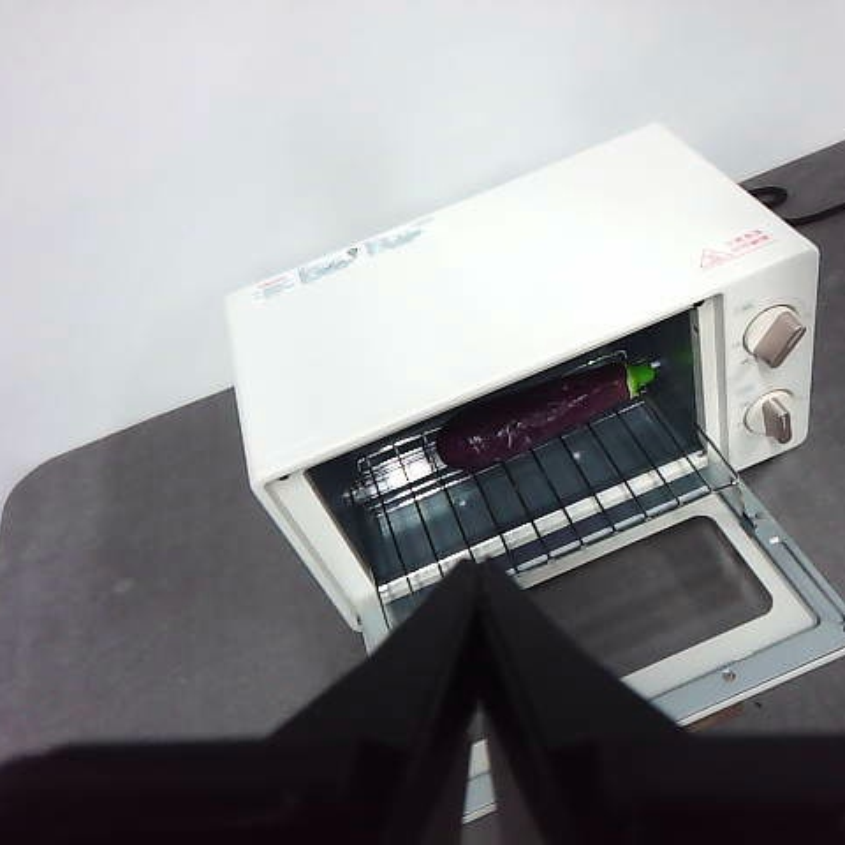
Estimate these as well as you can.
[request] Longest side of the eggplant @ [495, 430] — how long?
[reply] about 6.6 in
